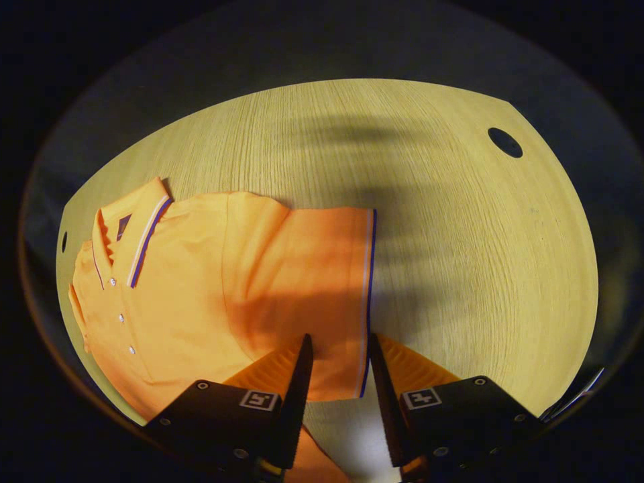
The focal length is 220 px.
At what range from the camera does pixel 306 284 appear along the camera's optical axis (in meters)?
0.147

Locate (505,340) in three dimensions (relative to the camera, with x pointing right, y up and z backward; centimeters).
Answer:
(15.5, -9.5, -11.4)

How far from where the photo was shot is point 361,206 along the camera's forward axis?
161 mm

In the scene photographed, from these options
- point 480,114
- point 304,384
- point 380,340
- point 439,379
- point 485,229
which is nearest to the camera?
point 439,379

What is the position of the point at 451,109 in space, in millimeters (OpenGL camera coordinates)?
(161, 196, -190)

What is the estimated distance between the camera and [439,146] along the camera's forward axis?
0.568 ft

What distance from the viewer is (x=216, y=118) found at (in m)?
0.213

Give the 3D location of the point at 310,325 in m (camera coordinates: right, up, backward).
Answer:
(-0.008, -0.066, -0.139)

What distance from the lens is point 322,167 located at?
175 mm

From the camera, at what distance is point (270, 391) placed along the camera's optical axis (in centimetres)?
7.3

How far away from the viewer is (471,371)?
0.112 meters

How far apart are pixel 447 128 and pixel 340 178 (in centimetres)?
15.0

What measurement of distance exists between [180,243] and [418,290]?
200 mm

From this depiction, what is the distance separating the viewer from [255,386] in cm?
7.6

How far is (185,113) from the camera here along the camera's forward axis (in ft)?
0.719

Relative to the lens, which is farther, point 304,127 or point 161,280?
point 304,127

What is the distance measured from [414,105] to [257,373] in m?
0.320

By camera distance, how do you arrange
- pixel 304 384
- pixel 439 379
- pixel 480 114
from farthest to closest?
pixel 480 114
pixel 304 384
pixel 439 379

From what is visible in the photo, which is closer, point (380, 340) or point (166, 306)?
point (380, 340)

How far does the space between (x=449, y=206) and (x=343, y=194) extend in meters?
0.089

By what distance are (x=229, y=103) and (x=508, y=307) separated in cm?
41.6

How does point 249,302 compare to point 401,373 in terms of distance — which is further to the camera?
point 249,302

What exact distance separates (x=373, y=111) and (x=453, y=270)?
0.201 metres
